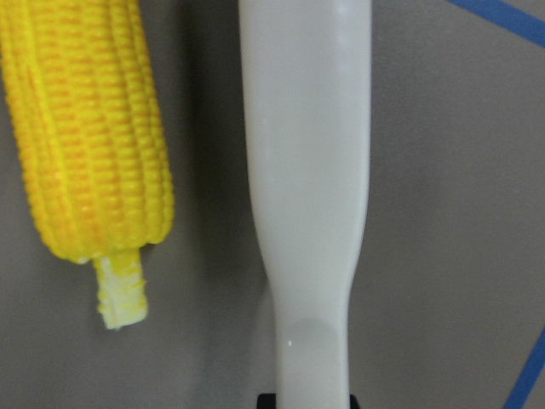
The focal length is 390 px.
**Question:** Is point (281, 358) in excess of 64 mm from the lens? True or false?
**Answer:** true

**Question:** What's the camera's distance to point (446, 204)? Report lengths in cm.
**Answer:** about 18.6 cm

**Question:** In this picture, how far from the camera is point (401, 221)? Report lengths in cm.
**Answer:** about 18.6 cm

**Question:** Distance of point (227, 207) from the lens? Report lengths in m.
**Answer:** about 0.180 m

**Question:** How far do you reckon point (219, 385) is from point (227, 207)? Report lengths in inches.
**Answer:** about 3.5 in

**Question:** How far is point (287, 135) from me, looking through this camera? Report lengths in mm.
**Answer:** about 107 mm

